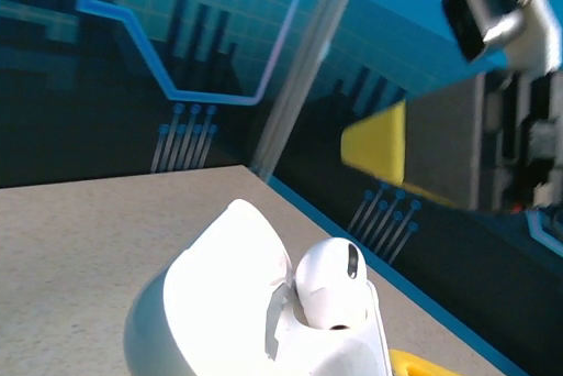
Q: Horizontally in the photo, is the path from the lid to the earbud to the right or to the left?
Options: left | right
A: right
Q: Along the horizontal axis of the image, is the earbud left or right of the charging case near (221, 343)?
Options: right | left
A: right
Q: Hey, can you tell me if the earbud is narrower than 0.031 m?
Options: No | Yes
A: Yes
